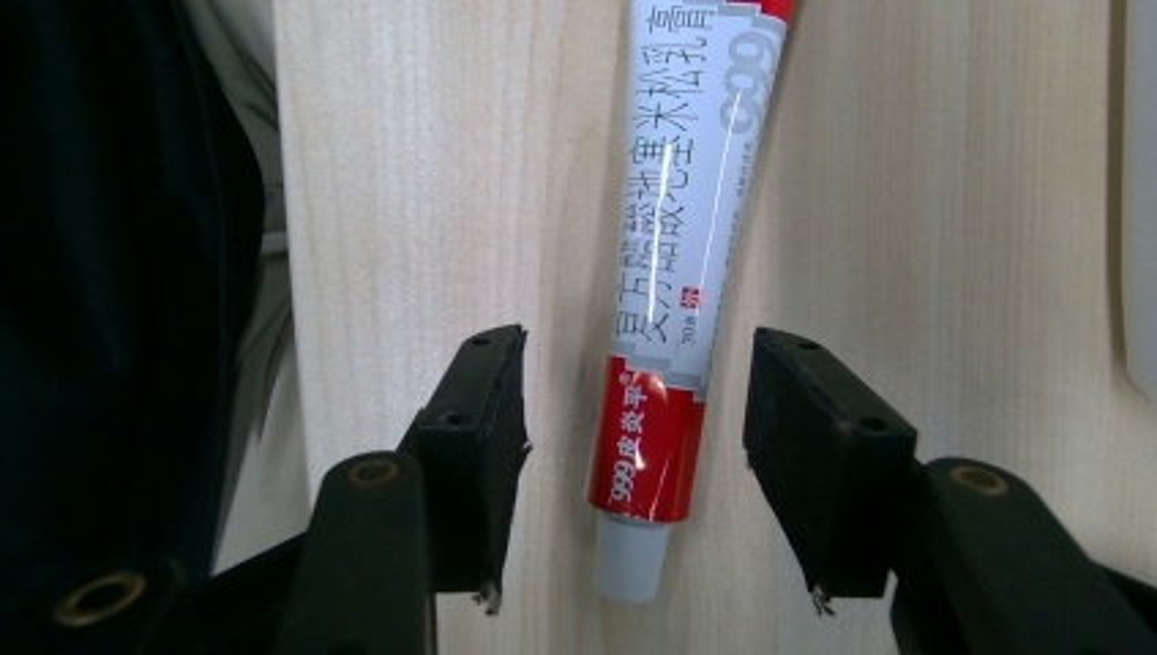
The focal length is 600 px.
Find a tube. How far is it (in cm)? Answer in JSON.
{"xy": [705, 42], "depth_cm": 11.4}
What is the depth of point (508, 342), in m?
0.095
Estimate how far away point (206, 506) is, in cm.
21.2
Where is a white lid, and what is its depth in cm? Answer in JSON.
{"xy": [631, 539], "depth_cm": 11.6}
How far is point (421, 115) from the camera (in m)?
0.129
